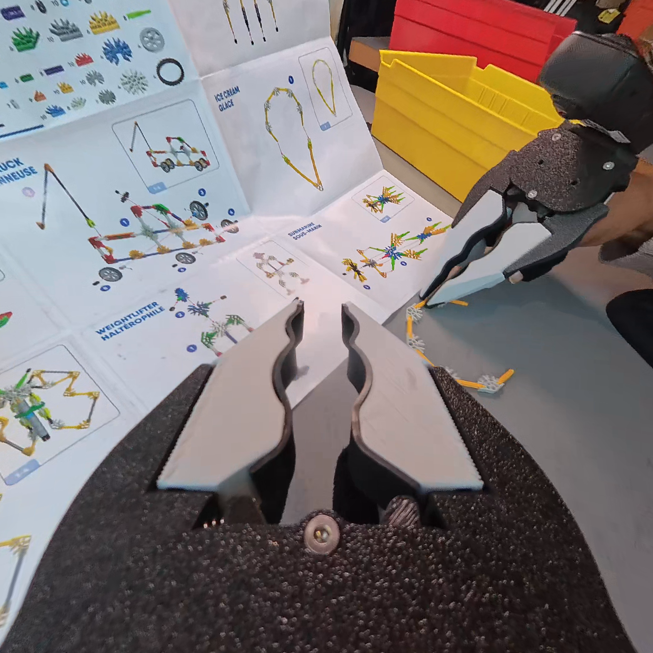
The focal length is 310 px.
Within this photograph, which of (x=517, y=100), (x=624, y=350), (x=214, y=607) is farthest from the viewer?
(x=517, y=100)

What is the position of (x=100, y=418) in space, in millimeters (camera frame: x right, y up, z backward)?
(-132, -54, -180)

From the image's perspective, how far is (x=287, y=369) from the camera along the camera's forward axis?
104 mm

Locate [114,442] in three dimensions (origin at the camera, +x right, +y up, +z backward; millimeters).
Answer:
(-120, -66, -173)

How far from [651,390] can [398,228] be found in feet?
0.912

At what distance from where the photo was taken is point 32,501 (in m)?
0.150

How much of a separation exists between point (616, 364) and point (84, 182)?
0.477 meters

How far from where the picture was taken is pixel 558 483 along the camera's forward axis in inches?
7.96

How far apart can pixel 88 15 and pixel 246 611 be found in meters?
0.323

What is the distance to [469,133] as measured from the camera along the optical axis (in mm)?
383

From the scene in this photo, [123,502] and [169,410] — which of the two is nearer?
[123,502]

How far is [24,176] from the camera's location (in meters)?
0.225

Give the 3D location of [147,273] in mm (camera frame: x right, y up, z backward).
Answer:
(-147, 42, -256)

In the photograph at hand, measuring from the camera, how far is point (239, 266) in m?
0.281

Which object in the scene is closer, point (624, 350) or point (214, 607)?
point (214, 607)

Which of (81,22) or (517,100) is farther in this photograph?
(517,100)

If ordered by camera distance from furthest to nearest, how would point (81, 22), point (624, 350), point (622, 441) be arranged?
point (624, 350), point (622, 441), point (81, 22)

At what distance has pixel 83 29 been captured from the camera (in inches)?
8.20

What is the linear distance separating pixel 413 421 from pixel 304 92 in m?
0.374

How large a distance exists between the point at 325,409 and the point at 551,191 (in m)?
0.229

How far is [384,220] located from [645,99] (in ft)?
0.718

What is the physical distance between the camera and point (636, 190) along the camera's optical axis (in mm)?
239

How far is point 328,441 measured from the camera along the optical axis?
194 mm
